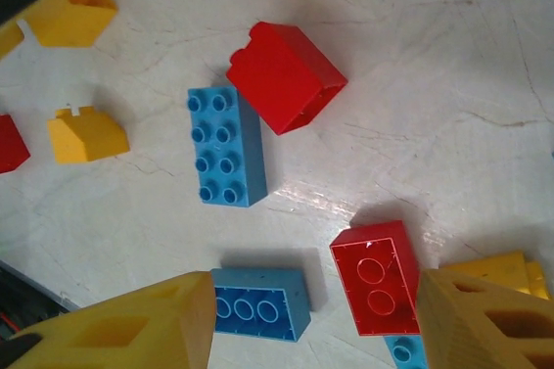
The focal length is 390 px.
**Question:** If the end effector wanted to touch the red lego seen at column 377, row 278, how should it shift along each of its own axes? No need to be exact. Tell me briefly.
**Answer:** You'd move 0.03 m right, 0.06 m down and 0.06 m forward.

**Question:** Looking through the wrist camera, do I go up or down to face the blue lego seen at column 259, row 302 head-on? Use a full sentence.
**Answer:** It has to go down to point at the blue lego seen at column 259, row 302.

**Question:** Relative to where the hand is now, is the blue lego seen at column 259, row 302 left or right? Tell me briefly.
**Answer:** Looks like left.

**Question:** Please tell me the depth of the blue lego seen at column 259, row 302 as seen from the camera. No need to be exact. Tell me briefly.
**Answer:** 0.21 m or so.

